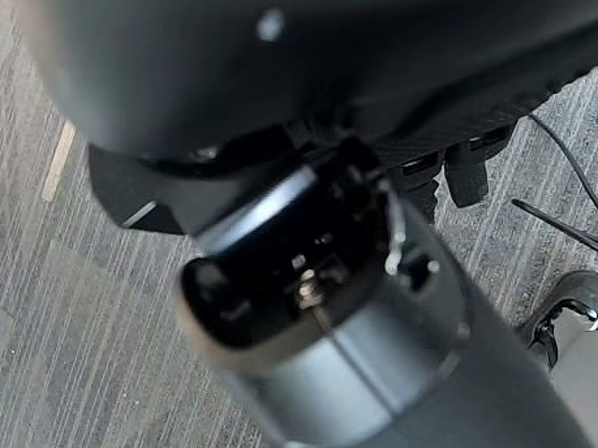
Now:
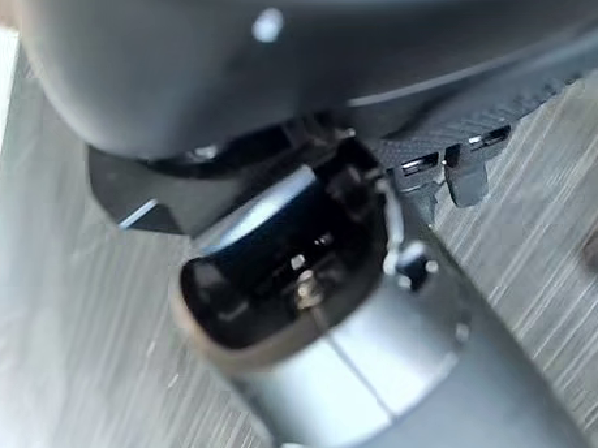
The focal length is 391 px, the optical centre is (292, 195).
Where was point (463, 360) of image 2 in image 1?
moved
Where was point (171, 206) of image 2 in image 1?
on the gripper
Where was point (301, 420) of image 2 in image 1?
moved
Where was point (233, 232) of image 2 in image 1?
moved
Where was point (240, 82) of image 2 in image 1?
on the gripper
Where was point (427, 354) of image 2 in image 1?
moved
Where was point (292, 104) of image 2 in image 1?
on the gripper
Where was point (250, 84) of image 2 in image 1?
on the gripper
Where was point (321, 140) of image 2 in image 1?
moved
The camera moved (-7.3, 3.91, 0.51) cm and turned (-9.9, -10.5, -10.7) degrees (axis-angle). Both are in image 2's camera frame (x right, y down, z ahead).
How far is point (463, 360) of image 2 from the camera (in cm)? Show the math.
Same point in image 1: it moved, so can't triangulate
Depth by eye ≈ 6.9 cm
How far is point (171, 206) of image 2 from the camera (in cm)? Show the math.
Same point in image 1: it moves with the camera, so can't triangulate
Depth by eye ≈ 8.1 cm
